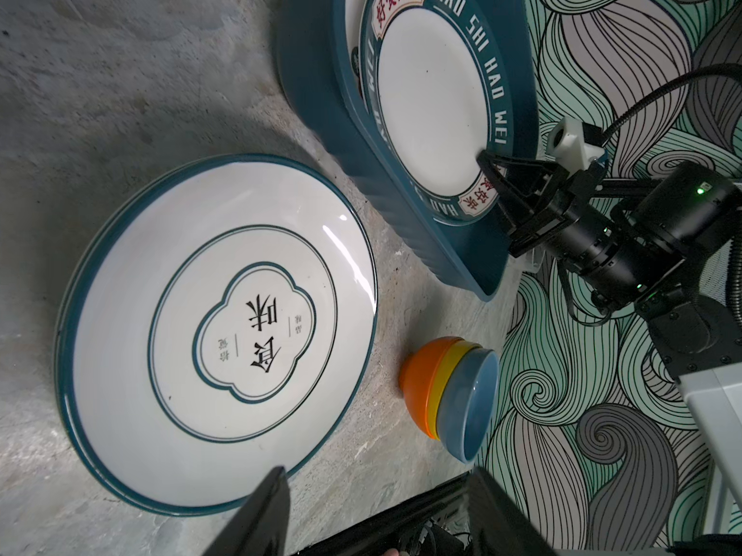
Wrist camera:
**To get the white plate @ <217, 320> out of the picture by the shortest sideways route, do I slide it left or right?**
Left

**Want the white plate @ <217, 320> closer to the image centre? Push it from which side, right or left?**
Left

